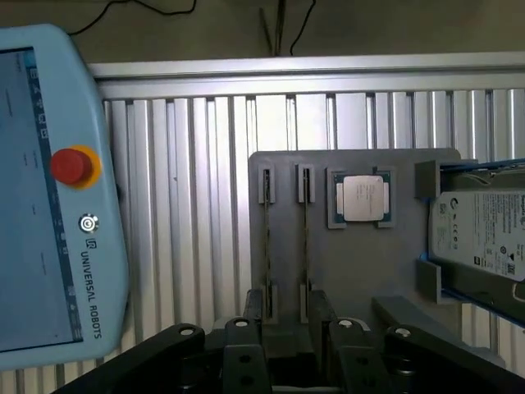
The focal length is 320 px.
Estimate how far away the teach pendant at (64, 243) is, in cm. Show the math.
Real size ≈ 29.2 cm
Endpoints: (64, 32), (64, 363)
Apparent size = 363 − 32 = 331 px
Distance = focal length × real size / apparent size = 320 × 29.2 / 331 = 28.2 cm
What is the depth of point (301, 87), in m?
0.319
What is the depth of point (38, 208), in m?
0.282
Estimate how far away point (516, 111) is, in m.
0.323
